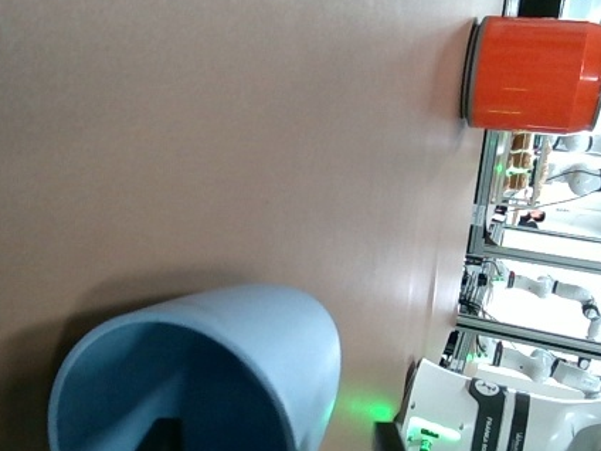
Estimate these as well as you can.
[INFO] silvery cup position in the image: Can't see any silvery cup
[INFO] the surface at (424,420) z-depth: 84.3cm
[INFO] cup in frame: True
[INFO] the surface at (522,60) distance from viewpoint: 85.9cm
